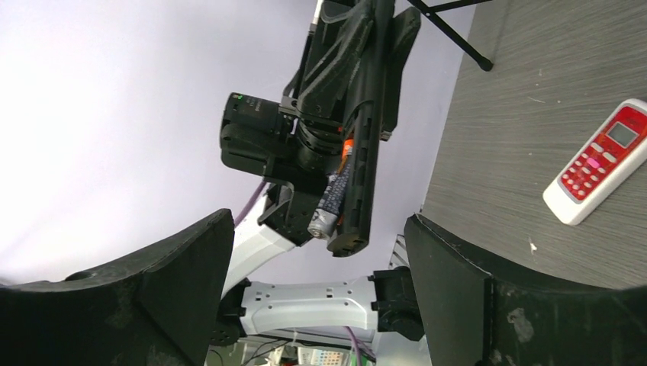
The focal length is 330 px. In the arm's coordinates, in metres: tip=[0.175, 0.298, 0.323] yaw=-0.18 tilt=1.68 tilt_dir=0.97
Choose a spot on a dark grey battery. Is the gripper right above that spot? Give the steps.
Dark grey battery: at (324, 220)
Spot straight below the gripper: right of the picture
Error right in the picture ≈ 0.010 m, ignoring height (the point only appears left of the landing spot because of the viewpoint)
Error up in the picture ≈ -0.014 m
Picture right, in the arm's axes = (cos(yaw), sin(yaw)) = (cos(-0.18), sin(-0.18)) = (0.984, -0.179)
Picture up, in the arm's axes = (-sin(yaw), cos(yaw)) = (0.179, 0.984)
Move = error right × picture right + error up × picture up = 0.010 × (0.984, -0.179) + (-0.014) × (0.179, 0.984) = (0.007, -0.016) m
Goal = tip + move = (0.175, 0.298) + (0.007, -0.016) = (0.182, 0.282) m
Length of the move = √(0.007² + (-0.016)²) = 0.017 m
Lined up (within 0.02 m)? 0.017 < 0.02, so yes
